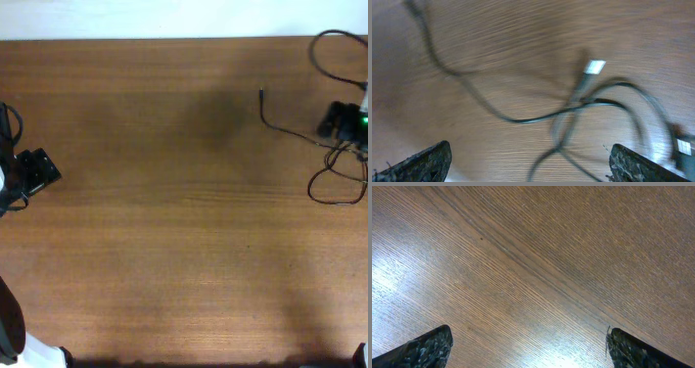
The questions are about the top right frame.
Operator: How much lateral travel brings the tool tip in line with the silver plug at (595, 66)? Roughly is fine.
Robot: Roughly 6 cm to the right for the silver plug at (595, 66).
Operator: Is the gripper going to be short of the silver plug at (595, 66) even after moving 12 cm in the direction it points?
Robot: no
